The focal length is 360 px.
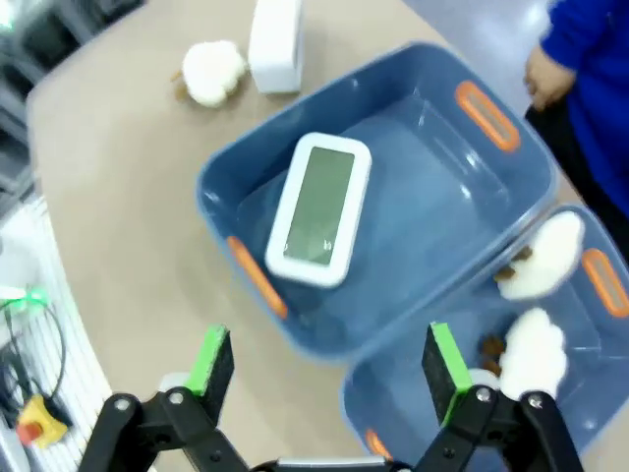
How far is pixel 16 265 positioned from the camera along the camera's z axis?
0.502 metres

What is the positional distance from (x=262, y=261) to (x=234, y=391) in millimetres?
138

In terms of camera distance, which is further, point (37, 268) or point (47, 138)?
point (37, 268)

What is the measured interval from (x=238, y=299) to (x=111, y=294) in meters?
0.161

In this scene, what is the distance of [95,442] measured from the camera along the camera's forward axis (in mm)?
70

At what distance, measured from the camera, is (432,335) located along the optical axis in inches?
4.95

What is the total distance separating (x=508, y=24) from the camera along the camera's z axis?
1.390 metres

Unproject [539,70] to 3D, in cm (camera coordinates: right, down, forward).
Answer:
(34.0, -26.2, 42.0)

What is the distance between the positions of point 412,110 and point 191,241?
29.1cm

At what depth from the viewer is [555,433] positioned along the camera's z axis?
2.66 inches

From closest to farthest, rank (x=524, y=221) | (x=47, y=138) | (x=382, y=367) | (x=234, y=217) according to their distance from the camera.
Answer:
(x=524, y=221), (x=382, y=367), (x=234, y=217), (x=47, y=138)

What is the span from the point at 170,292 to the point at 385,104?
0.317m

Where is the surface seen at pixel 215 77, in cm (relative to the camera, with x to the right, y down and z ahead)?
(-11.7, -19.5, 37.7)

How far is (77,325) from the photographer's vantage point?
0.523 meters

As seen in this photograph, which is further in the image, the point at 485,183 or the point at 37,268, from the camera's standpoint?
the point at 37,268

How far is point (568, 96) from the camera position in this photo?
0.428 meters

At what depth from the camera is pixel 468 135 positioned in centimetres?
35.5

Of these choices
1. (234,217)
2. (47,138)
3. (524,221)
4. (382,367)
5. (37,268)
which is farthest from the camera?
(37,268)

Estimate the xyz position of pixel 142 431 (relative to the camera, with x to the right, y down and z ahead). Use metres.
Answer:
(-0.051, 0.056, 0.086)

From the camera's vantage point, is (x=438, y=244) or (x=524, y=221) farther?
(x=438, y=244)

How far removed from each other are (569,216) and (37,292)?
813 millimetres

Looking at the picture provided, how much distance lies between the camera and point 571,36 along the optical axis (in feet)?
1.053

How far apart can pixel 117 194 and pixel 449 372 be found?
426 mm
